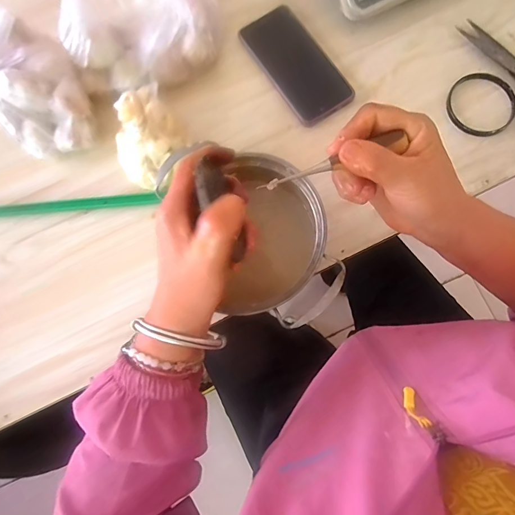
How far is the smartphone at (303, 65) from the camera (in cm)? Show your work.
Edges: (261, 16), (333, 113)
Actual size across the view ≈ 15.4 cm
Apparent size = √((333 - 261)² + (113 - 16)²) = 121 px
Focal length ≈ 380 px
Distance = focal length × actual size / apparent size = 380 × 15.4 / 121 = 48.4 cm
